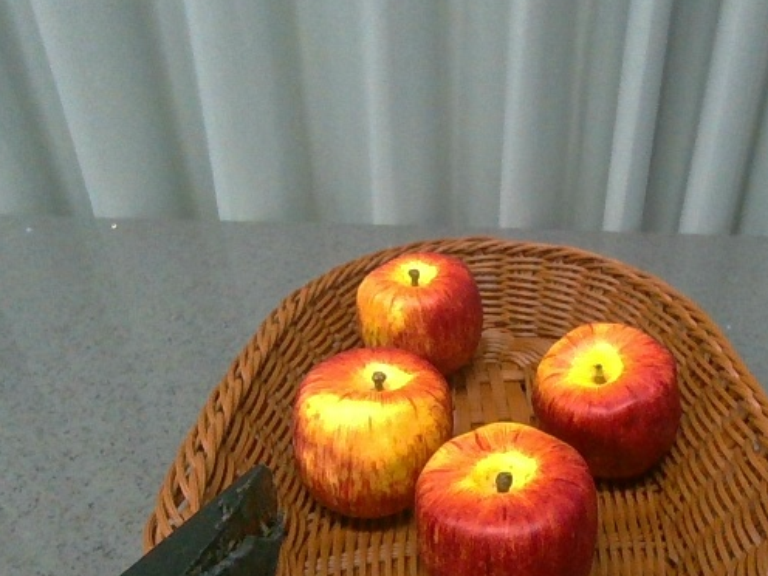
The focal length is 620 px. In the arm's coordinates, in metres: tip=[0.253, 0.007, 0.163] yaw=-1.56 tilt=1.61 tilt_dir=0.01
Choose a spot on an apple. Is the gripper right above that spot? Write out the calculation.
Apple: pixel (505, 496)
Where the gripper would land: below the picture
Gap right in the picture ≈ 0.006 m
Gap up in the picture ≈ 0.078 m
Picture right, in the arm's axes = (cos(yaw), sin(yaw)) = (cos(-1.56), sin(-1.56)) = (0.011, -1.000)
Picture up, in the arm's axes = (-sin(yaw), cos(yaw)) = (1.000, 0.011)
Move = gap right × picture right + gap up × picture up = 0.006 × (0.011, -1.000) + 0.078 × (1.000, 0.011) = (0.078, -0.005) m
Target = tip + move = (0.253, 0.007) + (0.078, -0.005) = (0.331, 0.002) m
Length of the move = √(0.078² + (-0.005)²) = 0.078 m
Lined up (within 0.02 m)? 0.078 ≥ 0.02, so no
